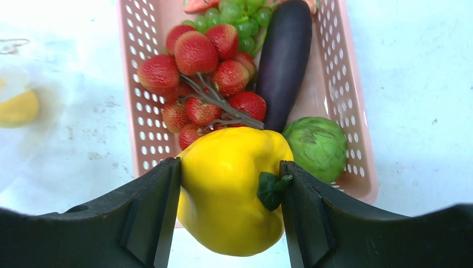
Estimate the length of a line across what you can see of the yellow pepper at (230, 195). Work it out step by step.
Actual size ≈ 6.9 cm
Edge pixels: (223, 254), (239, 127)
Size in pixels = √((239 - 223)² + (254 - 127)²) = 128 px
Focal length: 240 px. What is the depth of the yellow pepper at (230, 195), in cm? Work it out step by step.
Distance = focal length × actual size / size in pixels = 240 × 6.9 / 128 = 12.9 cm
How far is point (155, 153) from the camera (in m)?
0.26
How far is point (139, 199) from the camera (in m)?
0.08
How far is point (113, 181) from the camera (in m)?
0.32
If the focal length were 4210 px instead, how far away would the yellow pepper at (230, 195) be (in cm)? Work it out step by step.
Distance = focal length × actual size / size in pixels = 4210 × 6.9 / 128 = 226.9 cm
